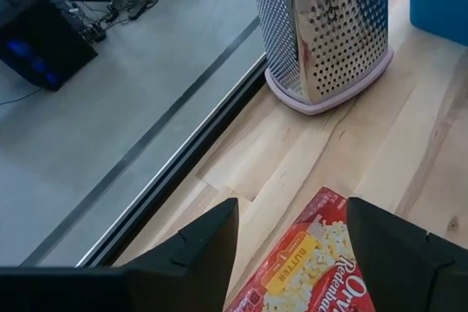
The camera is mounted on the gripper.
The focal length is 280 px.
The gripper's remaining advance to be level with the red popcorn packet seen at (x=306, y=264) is 106 millimeters.
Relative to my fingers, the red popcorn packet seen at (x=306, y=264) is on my right.
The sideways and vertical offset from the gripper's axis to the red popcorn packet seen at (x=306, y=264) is 23 millimeters right and 119 millimeters down.
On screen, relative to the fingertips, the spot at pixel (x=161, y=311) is lower.
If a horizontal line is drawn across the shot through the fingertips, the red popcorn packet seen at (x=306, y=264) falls below it.
